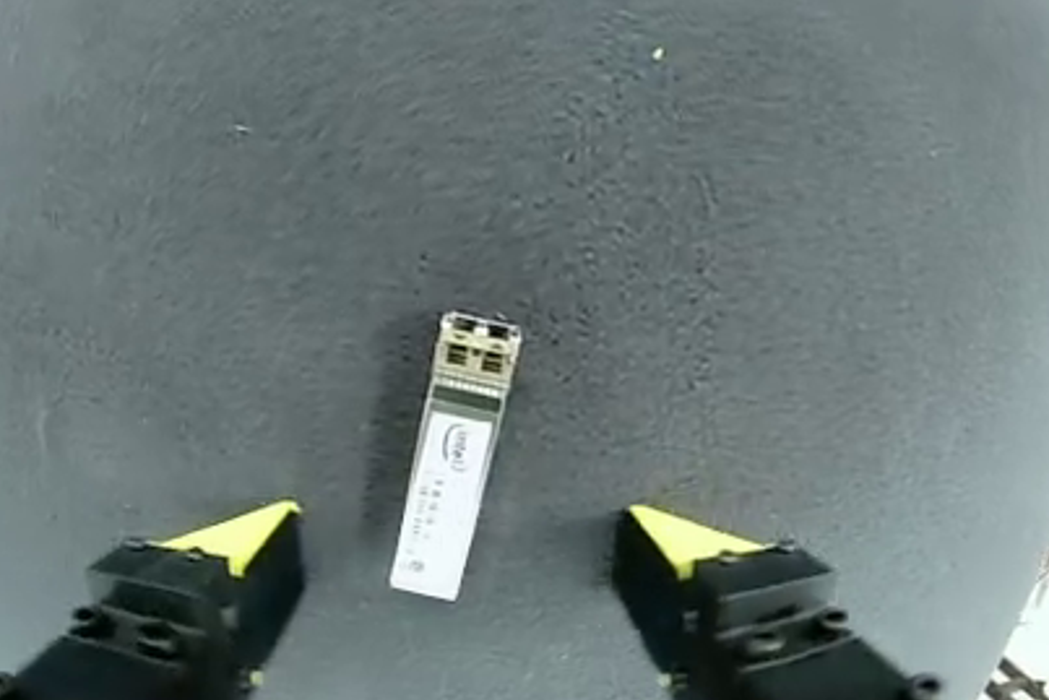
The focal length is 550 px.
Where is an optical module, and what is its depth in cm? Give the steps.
Position in the image: (456, 461)
Endpoints: (417, 448), (491, 464)
Span in pixels = sqrt((491 - 417)**2 + (464 - 448)**2) = 76 px
Actual span ~ 1.3 cm
Depth = focal length * actual span / span in pixels = 550 * 1.3 / 76 = 9.4 cm
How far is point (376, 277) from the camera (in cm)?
10.0
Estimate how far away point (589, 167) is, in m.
0.097
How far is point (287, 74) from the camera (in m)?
0.101
